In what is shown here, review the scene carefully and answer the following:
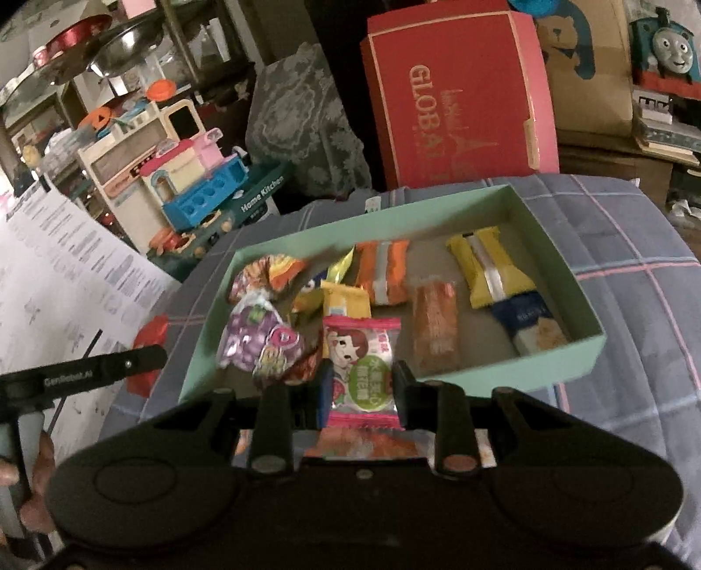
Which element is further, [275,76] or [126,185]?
[275,76]

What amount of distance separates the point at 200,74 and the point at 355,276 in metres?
1.103

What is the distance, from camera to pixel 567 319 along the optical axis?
9.98 inches

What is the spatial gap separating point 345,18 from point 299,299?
2.289 ft

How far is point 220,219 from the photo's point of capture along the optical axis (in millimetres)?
825

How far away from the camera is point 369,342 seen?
139 mm

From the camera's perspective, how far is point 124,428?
12.97 inches

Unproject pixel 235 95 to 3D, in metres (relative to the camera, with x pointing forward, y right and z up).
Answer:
(1.095, -0.527, 0.791)

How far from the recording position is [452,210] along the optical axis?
0.385 meters

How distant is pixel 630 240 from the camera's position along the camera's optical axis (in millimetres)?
305

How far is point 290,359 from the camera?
0.306 m

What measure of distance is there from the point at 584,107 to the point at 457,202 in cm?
42.2

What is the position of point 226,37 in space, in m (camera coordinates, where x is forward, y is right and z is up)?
(0.951, -0.563, 1.026)

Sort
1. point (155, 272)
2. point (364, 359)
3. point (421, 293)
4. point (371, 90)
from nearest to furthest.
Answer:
point (364, 359) < point (421, 293) < point (371, 90) < point (155, 272)

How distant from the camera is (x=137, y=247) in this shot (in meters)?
0.793

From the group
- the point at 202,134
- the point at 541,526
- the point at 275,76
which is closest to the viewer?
the point at 541,526

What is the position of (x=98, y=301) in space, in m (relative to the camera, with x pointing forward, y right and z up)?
(0.500, -0.540, -0.025)

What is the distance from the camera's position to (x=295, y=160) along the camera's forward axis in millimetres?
1026

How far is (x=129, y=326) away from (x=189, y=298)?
0.188 m

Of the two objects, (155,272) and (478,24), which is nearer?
(478,24)

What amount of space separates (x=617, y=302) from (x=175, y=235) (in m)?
0.980

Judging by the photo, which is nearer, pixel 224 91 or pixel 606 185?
pixel 606 185

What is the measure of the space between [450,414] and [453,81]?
579 mm
